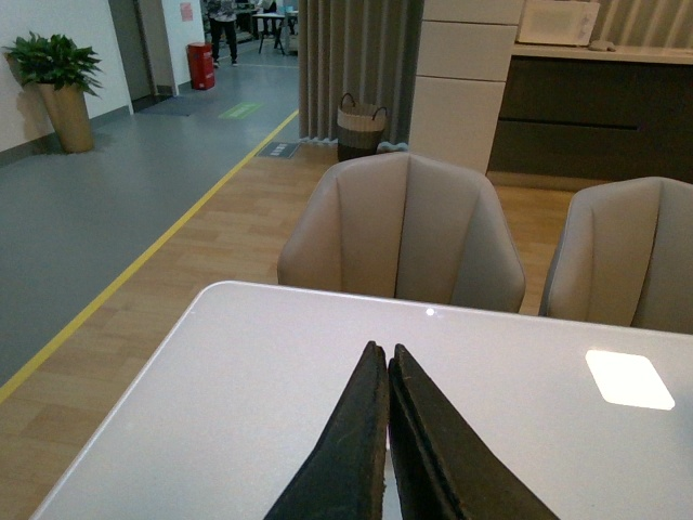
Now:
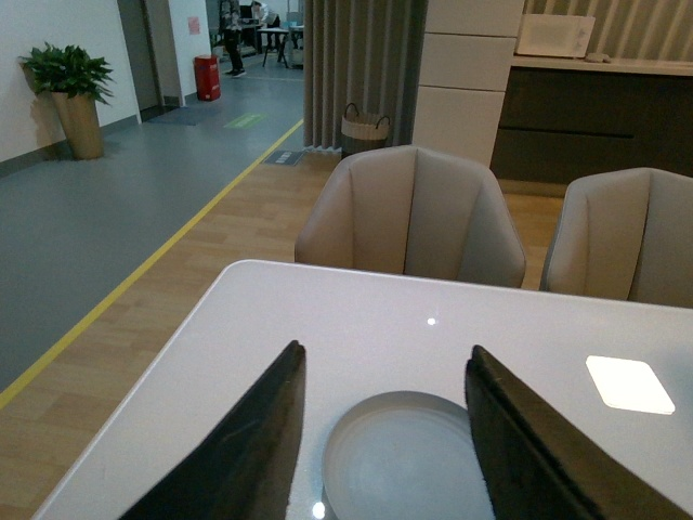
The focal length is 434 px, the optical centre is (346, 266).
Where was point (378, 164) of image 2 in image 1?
[367, 173]
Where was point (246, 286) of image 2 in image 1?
[223, 311]
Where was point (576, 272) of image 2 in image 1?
[579, 291]
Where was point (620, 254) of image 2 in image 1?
[627, 270]
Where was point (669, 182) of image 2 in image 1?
[682, 193]
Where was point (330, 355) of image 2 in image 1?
[309, 397]
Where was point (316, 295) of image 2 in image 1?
[298, 321]
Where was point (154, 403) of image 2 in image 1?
[111, 459]
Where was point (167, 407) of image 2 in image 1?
[125, 465]
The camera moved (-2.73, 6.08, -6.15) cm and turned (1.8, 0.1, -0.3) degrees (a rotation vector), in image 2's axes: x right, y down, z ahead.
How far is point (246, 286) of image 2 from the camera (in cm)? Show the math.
In image 1: (223, 311)
Lens distortion: small
Without the rotation = (223, 311) rotated by (-1.8, -0.1, 0.3) degrees = (221, 324)
Shift in y = 324 - 286 = 38 px
Pixels from centre = 324 - 266 = 58 px
Depth = (focal length × move down - pixels from centre × move ahead) / shift = (434 × 6.08 - 58 × (-6.15)) / 38 = (2638.72 - (-356.7)) / 38 = 2995.42 / 38 = 78.8 cm
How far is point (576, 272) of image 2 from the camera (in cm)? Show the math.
In image 1: (579, 291)
Lens distortion: small
Without the rotation = (579, 291) rotated by (-1.8, -0.1, 0.3) degrees = (578, 306)
Shift in y = 306 - 272 = 34 px
Pixels from centre = 306 - 266 = 40 px
Depth = (focal length × move down - pixels from centre × move ahead) / shift = (434 × 6.08 - 40 × (-6.15)) / 34 = (2638.72 - (-246)) / 34 = 2884.72 / 34 = 84.8 cm
